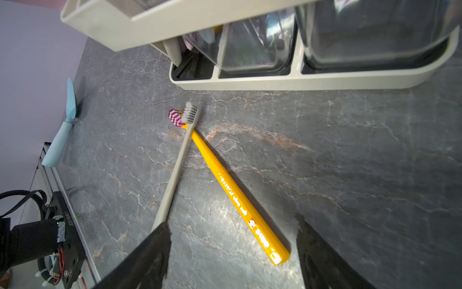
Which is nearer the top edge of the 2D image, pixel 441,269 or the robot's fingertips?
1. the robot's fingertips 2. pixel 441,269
1

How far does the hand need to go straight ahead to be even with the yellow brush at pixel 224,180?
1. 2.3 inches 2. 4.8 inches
1

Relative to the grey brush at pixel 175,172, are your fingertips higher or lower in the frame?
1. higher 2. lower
2

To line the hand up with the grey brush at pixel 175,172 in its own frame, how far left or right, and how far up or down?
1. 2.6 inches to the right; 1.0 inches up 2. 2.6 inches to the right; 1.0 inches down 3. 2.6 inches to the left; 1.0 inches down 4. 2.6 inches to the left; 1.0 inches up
3

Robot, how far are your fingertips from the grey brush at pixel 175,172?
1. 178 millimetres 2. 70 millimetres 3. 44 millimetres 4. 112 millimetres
4

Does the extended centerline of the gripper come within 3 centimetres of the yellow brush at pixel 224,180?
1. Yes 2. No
1

